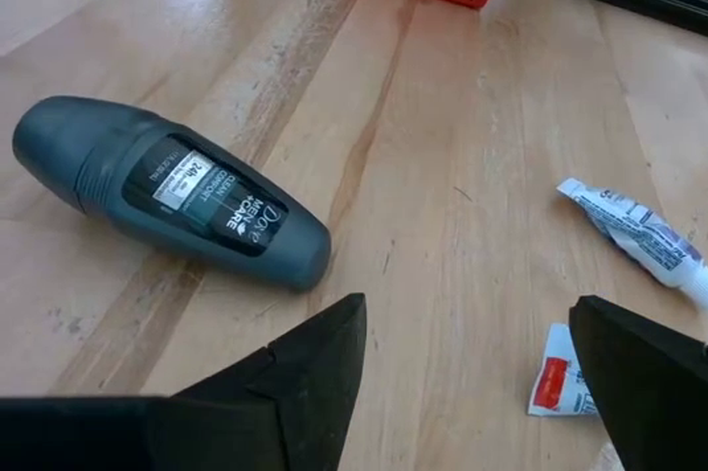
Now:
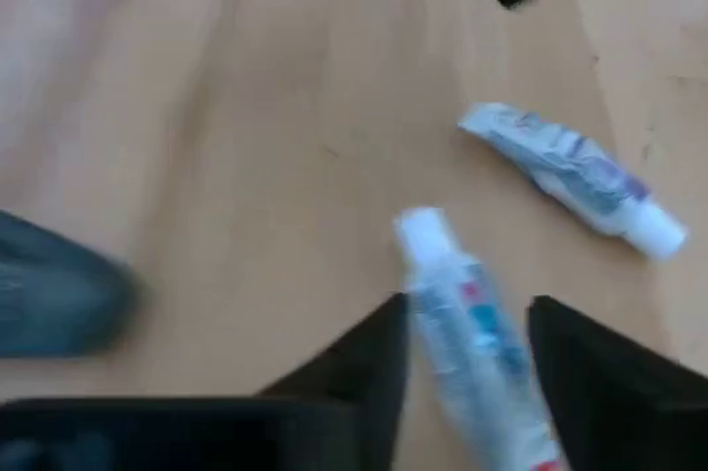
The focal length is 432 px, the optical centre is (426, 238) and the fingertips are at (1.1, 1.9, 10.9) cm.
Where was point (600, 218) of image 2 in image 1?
[664, 271]
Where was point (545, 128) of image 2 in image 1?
[622, 201]
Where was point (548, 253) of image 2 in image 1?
[622, 292]
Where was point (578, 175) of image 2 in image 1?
[649, 235]
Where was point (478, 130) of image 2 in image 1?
[571, 194]
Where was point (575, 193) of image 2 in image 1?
[645, 250]
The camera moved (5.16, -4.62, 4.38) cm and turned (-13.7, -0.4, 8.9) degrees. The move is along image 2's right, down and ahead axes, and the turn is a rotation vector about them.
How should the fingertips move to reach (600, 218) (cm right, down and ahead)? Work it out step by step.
Same point in image 1: (664, 271)
Lens distortion: small
With the camera's turn undone = (664, 271) rotated by (13.7, 0.4, -8.9) degrees = (667, 129)
Disparity in y = 129 - 218 = -89 px
Pixels from centre = 129 - 238 = -109 px
Depth = (focal length × move down - pixels from centre × move ahead) / disparity = (432 × (-4.62) - (-109) × 4.38) / (-89) = (-1995.84 - (-477.42)) / (-89) = -1518.42 / (-89) = 17.1 cm
Right of the camera = (x - centre x) × depth / focal length = (600 - 426) × 17.1 / 432 = 6.9 cm
Down from the camera = (y - centre y) × depth / focal length = (218 - 238) × 17.1 / 432 = -0.8 cm
Offset = (right, down, depth) - fingertips = (6.9, -0.8, 17.1) - (1.1, 1.9, 10.9) = (5.8, -2.7, 6.2) cm
Between the fingers? no
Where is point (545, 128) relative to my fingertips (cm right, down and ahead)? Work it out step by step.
Same point in image 1: (622, 201)
Lens distortion: small
With the camera's turn undone = (622, 201) rotated by (13.7, 0.4, -8.9) degrees = (621, 60)
Disparity in x = 621 - 545 = 76 px
Pixels from centre = 621 - 426 = 195 px
Depth = (focal length × move right - pixels from centre × move ahead) / disparity = (432 × 5.16 - 195 × 4.38) / 76 = (2229.12 - 854.1) / 76 = 1375.02 / 76 = 18.1 cm
Right of the camera = (x - centre x) × depth / focal length = (545 - 426) × 18.1 / 432 = 5.0 cm
Down from the camera = (y - centre y) × depth / focal length = (128 - 238) × 18.1 / 432 = -4.6 cm
Offset = (right, down, depth) - fingertips = (5.0, -4.6, 18.1) - (1.1, 1.9, 10.9) = (3.9, -6.5, 7.2) cm
Between the fingers? no
